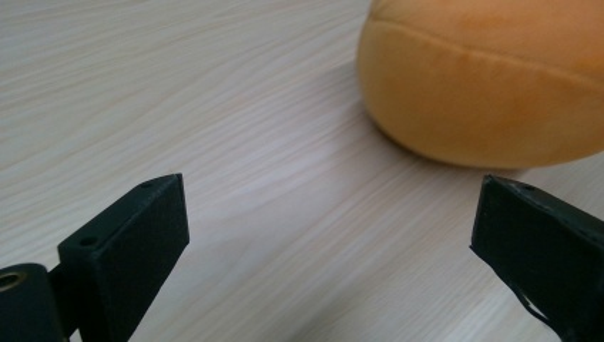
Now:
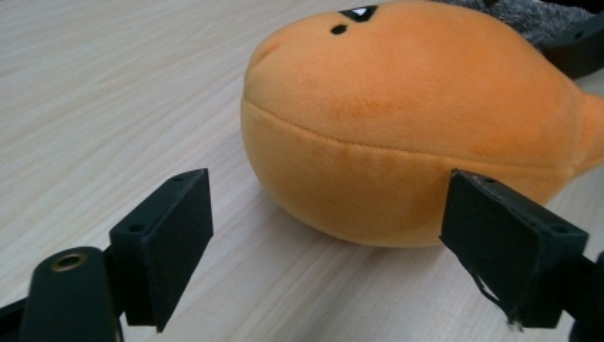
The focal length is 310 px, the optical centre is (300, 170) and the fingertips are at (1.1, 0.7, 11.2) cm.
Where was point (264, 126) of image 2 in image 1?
[395, 36]
